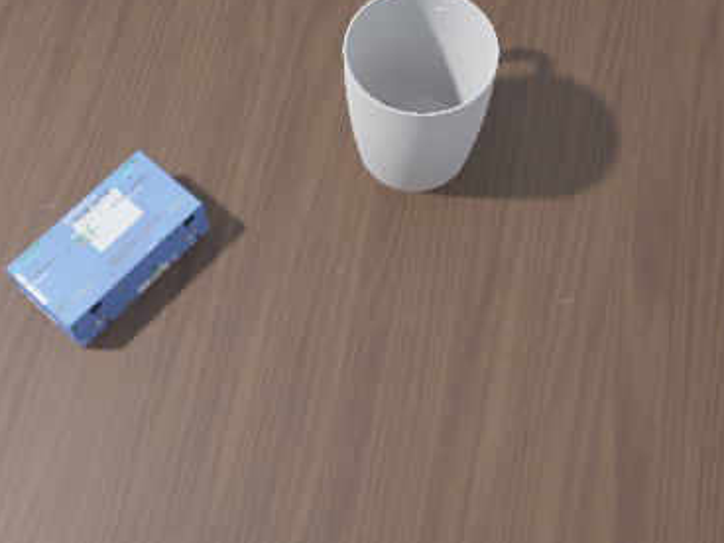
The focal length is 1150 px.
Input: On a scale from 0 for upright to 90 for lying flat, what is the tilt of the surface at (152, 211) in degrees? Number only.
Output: 90
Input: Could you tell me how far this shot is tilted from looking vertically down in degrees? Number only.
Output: 23
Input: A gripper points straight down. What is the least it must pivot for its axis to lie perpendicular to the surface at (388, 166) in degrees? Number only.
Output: 83
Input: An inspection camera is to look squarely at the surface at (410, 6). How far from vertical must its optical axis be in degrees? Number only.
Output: 89
